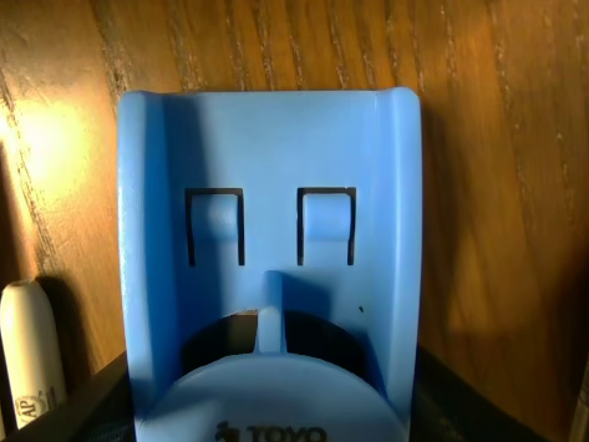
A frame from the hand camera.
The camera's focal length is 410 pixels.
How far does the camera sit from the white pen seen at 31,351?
~8.7 cm.
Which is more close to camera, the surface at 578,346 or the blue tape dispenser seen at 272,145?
The blue tape dispenser seen at 272,145.
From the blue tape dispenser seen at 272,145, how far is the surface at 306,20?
~2.9 cm.
